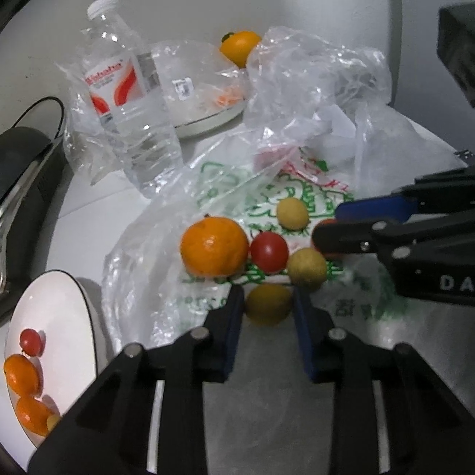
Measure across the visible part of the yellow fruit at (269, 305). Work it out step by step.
Actual span ≈ 2.4 cm
Endpoints: (269, 283), (269, 326)
Span in pixels = 326 − 283 = 43 px
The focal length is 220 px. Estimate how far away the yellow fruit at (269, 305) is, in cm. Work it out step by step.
Depth = focal length × actual span ÷ span in pixels = 220 × 2.4 ÷ 43 = 12.3 cm
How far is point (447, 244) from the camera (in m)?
0.06
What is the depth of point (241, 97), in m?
0.28
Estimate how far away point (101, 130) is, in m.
0.19
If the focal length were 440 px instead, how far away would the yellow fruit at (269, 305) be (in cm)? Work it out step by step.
Depth = focal length × actual span ÷ span in pixels = 440 × 2.4 ÷ 43 = 24.6 cm
